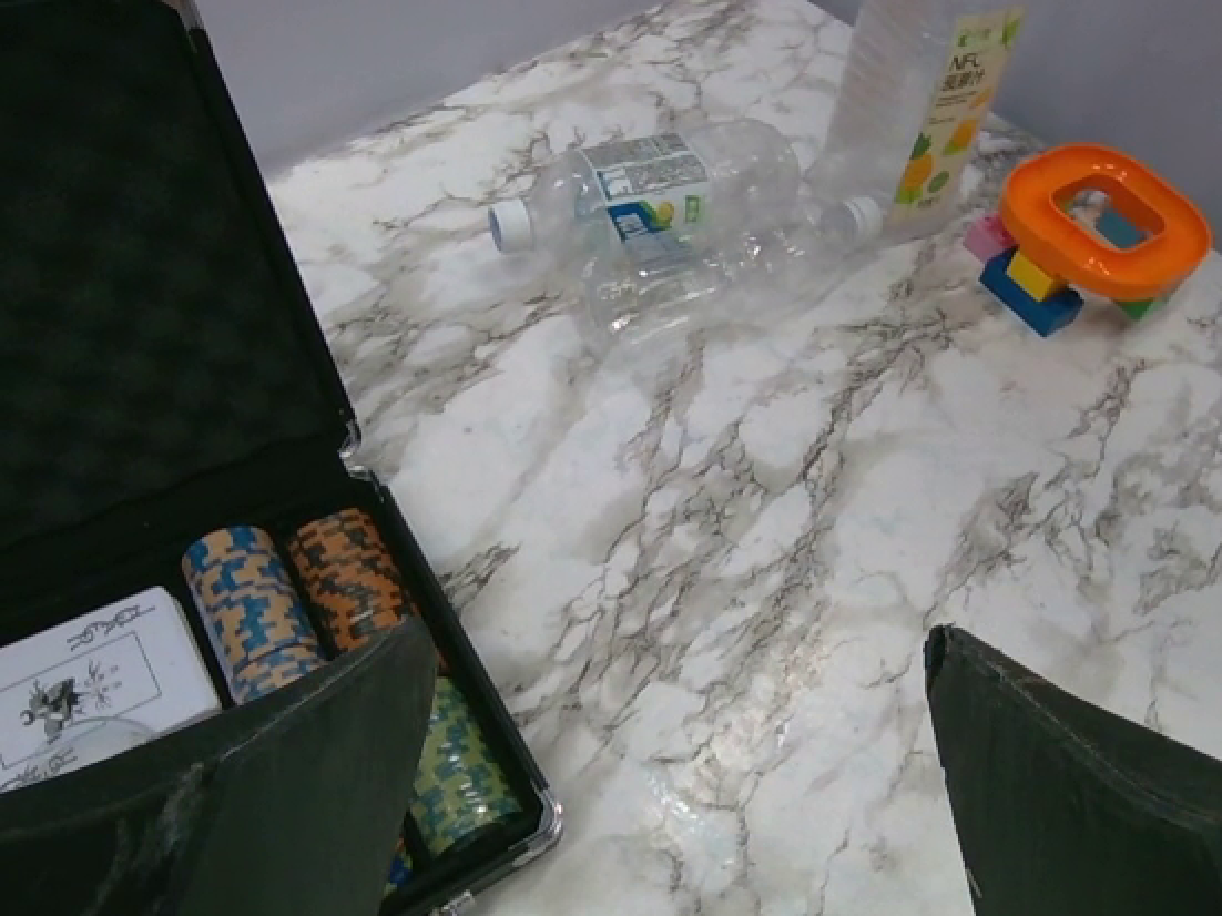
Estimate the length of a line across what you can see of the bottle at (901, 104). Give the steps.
Real size ~ 9.2 cm
Edges: (840, 82), (976, 132)
Size in pixels = sqrt((976 - 840)**2 + (132 - 82)**2) = 145 px
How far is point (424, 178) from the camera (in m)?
0.589
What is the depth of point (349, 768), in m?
0.117
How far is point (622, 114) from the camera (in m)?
0.652
